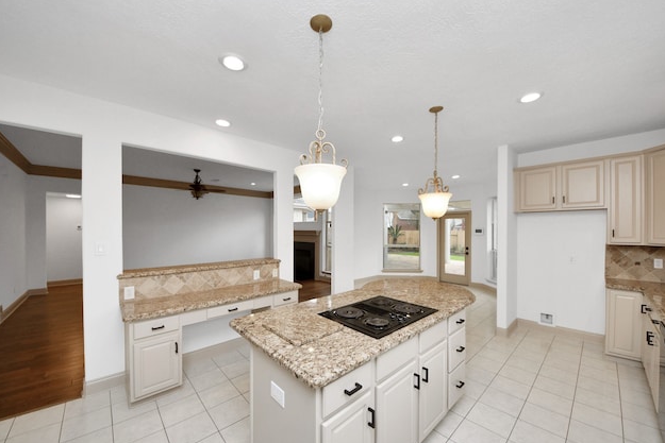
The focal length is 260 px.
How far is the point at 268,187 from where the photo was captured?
23.4ft

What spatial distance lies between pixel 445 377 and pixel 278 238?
2.42m

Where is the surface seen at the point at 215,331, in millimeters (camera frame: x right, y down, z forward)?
(-1397, 1320, 3053)

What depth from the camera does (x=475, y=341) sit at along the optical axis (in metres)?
3.43

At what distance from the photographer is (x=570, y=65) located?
1775mm

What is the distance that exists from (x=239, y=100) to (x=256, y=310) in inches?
94.2

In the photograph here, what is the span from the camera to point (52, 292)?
5641 millimetres

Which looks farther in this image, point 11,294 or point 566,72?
point 11,294

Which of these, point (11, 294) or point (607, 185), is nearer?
point (607, 185)

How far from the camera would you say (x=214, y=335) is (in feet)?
9.99

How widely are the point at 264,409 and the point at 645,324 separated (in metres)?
3.70

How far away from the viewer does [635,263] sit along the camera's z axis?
315 centimetres

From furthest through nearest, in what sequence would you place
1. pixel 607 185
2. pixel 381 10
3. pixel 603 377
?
pixel 607 185 > pixel 603 377 > pixel 381 10

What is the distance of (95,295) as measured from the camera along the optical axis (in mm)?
2250

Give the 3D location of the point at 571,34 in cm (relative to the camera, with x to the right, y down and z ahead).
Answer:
(136, -106, 148)

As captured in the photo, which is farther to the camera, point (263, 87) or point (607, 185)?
point (607, 185)

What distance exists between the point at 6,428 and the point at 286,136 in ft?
11.1

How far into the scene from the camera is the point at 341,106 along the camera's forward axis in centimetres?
238

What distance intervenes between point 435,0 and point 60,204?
9208 mm

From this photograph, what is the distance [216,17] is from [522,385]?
3.78 m

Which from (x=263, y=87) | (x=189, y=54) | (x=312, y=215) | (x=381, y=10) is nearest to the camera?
(x=381, y=10)

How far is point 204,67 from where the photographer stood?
5.94ft

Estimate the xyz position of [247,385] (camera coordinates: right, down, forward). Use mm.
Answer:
(-817, 1571, 2455)
